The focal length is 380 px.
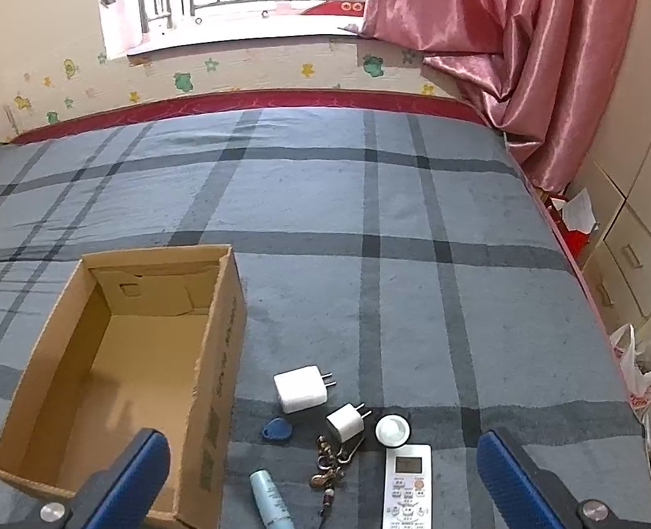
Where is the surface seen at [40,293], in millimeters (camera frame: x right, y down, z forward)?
(-509, 28, 528)

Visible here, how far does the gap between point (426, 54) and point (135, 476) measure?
53.46 inches

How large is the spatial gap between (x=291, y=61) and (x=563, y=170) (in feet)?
3.544

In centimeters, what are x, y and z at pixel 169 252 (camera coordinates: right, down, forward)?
(-18.4, -1.8, 41.9)

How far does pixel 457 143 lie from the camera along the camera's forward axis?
0.858 meters

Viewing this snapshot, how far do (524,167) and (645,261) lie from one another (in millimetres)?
593

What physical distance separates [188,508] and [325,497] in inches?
5.61

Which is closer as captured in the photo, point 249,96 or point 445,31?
point 445,31

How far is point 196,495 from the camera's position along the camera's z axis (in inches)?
9.88

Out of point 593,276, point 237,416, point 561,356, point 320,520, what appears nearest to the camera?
point 320,520

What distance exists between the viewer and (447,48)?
3.477ft

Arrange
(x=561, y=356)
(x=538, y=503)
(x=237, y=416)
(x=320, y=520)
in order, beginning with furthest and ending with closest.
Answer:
(x=561, y=356) → (x=237, y=416) → (x=320, y=520) → (x=538, y=503)

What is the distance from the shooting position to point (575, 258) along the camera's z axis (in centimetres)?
126.5

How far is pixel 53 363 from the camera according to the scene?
338 millimetres

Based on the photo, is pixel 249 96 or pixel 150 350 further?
pixel 249 96

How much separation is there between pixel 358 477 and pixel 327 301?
239mm

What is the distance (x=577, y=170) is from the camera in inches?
48.62

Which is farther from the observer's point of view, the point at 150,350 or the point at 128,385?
the point at 150,350

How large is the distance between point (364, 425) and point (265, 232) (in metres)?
0.362

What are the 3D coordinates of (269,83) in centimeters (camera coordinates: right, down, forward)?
(-20.2, -67.9, 126.7)

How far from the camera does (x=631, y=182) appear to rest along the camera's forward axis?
939 millimetres

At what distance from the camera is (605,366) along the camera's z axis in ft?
1.337

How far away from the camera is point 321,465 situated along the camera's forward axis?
0.343 meters
